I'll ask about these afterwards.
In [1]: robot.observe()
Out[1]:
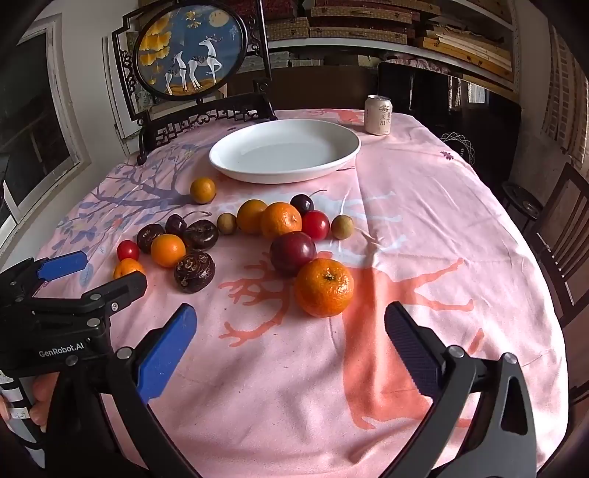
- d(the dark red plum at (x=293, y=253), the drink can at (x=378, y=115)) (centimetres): 41
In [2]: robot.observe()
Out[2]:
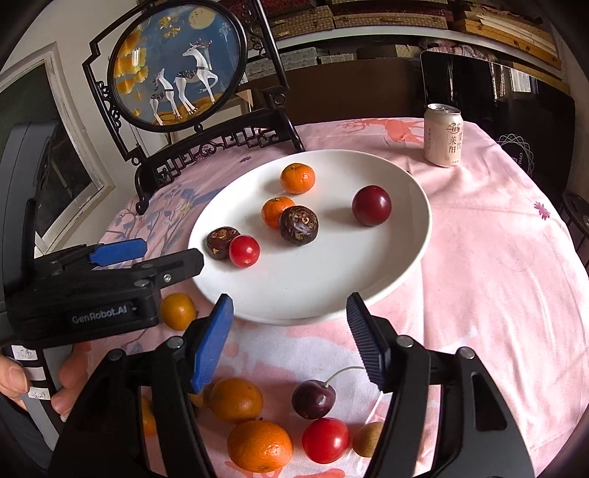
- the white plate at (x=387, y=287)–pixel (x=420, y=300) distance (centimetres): 5
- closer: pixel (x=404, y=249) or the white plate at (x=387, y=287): white plate at (x=387, y=287)
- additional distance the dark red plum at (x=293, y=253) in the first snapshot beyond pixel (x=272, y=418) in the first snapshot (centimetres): 7
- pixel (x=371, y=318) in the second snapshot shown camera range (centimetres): 9
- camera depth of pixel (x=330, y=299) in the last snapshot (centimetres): 17
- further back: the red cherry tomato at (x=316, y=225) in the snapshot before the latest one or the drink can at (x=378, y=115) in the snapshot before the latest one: drink can
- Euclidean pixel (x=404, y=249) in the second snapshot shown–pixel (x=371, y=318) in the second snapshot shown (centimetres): 10
